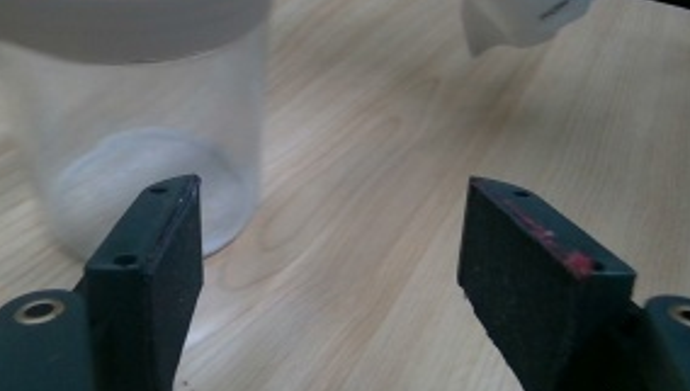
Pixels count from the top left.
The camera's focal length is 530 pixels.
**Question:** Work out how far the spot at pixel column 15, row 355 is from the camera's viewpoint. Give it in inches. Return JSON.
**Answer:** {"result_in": 2.2}

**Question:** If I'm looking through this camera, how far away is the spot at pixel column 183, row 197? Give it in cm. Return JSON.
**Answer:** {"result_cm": 9.3}

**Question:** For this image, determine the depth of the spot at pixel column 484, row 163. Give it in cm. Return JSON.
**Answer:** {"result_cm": 35.8}

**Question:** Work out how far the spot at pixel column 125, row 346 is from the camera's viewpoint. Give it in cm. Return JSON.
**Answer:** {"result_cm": 7.2}

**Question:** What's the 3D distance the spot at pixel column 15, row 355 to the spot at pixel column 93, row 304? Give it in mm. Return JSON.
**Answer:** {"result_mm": 14}

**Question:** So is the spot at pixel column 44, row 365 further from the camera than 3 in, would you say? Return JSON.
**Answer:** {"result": false}

